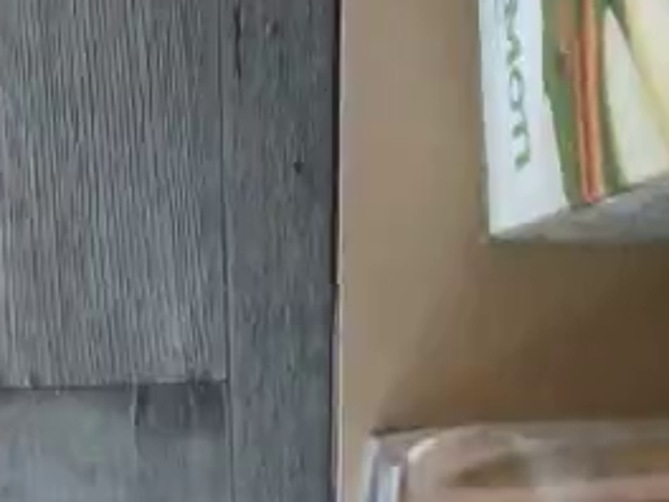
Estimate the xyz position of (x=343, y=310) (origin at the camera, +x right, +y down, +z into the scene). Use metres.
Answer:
(0.002, 0.012, 0.303)

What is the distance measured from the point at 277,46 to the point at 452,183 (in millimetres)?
97

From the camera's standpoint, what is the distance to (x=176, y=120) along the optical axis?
382 millimetres

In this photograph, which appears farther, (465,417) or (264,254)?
(264,254)

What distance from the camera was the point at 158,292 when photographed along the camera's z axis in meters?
0.379

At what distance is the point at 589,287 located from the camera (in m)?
0.301

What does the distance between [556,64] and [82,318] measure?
0.185 m

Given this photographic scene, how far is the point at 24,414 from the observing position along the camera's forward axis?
0.376 metres

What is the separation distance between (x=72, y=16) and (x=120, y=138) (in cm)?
3.2

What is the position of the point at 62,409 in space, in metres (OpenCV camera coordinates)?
(-0.066, 0.039, 0.376)

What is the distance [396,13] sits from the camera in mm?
306

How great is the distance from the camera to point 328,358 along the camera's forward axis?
1.243 ft

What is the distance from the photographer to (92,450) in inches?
14.80

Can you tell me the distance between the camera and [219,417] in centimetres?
37.7

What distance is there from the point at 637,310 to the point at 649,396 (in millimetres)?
17

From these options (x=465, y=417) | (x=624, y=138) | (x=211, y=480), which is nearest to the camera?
(x=624, y=138)

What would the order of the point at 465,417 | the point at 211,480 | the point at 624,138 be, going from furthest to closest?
the point at 211,480 → the point at 465,417 → the point at 624,138

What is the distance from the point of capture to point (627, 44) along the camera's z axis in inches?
7.33

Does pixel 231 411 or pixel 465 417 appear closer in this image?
pixel 465 417

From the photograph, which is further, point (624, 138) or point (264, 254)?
point (264, 254)

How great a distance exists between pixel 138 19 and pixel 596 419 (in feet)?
0.524

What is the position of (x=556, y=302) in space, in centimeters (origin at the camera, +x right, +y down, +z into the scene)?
(4.4, 1.0, 30.1)

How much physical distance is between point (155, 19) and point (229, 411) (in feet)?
0.324
